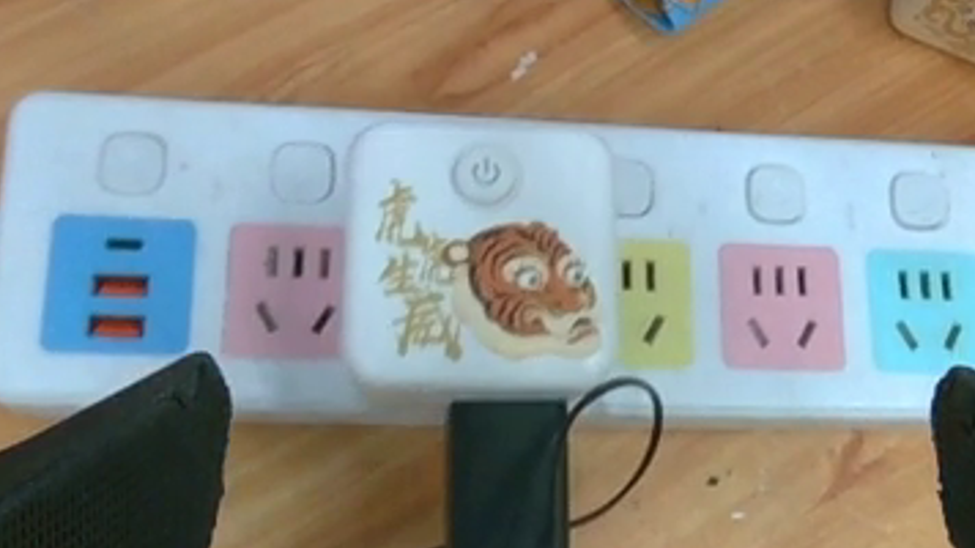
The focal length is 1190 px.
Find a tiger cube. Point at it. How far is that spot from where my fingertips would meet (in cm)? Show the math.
Where the fingertips would meet: pixel (573, 381), depth ≈ 14.9 cm
Tiger cube: pixel (483, 209), depth ≈ 24.5 cm
Ahead = object depth − fingertip depth = 24.5 − 14.9 = 9.6 cm
Right of the fingertips ≈ -1.9 cm
Down from the fingertips ≈ -2.4 cm
Straight-line distance = √(ahead² + right² + down²) = √(9.6² + (-1.9)² + (-2.4)²) = 10.1 cm
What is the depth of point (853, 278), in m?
0.321
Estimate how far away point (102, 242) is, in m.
0.287
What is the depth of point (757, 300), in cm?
31.4
